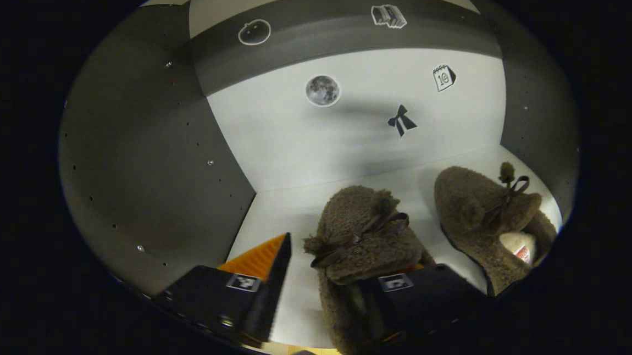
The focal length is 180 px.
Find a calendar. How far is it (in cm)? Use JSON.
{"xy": [443, 78], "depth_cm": 19.3}
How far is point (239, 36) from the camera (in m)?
0.155
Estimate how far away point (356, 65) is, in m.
0.191
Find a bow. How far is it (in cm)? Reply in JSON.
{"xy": [401, 121], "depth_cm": 23.7}
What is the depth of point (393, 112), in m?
0.229
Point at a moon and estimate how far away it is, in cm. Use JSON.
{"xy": [322, 90], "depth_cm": 20.9}
